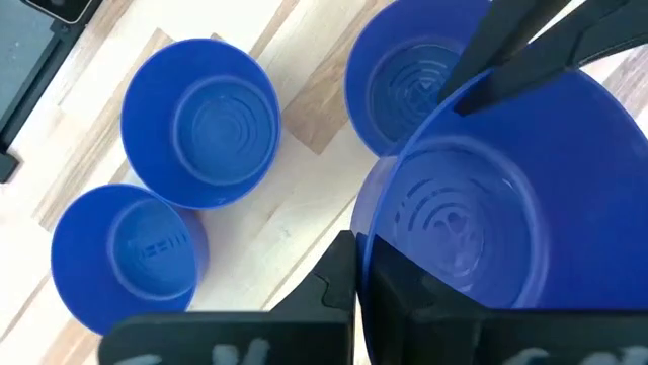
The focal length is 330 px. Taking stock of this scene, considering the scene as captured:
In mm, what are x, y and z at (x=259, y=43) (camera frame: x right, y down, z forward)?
(-54, -117, 271)

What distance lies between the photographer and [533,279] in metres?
0.14

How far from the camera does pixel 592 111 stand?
4.37 inches

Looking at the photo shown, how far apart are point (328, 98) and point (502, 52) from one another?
17.6 cm

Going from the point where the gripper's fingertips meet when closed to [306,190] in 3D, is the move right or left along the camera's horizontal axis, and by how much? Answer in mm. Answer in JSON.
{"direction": "left", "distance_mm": 26}

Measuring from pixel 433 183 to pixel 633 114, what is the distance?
213 millimetres

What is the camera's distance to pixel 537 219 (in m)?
0.14

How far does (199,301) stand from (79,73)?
8.98 inches

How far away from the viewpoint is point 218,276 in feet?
0.90

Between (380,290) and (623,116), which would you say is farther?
(623,116)

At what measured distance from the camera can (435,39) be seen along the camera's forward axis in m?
0.24

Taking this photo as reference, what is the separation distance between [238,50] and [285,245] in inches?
6.00

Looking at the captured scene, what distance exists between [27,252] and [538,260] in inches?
15.25

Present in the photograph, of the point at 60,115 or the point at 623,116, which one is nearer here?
the point at 623,116

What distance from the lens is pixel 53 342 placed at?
0.933ft

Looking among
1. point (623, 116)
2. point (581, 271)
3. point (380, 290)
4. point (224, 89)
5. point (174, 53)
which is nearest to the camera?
point (380, 290)

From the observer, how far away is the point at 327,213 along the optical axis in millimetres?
265

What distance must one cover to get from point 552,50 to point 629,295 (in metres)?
0.10

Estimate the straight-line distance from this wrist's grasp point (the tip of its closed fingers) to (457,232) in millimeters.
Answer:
52

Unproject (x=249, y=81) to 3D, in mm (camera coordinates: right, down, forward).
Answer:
(-61, -83, 263)

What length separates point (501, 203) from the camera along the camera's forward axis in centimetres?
14.0

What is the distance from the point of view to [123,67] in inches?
11.25

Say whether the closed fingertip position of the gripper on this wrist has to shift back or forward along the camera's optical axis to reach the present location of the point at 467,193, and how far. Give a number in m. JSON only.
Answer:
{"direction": "forward", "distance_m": 0.027}

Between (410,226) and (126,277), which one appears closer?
(410,226)

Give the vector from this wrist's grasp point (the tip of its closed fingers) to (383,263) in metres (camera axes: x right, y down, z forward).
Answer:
(0.004, 0.001, -0.029)

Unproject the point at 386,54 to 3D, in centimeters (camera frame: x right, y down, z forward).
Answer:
(4.5, -9.6, 24.0)

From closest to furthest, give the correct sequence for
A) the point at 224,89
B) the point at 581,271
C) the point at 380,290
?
the point at 380,290
the point at 581,271
the point at 224,89
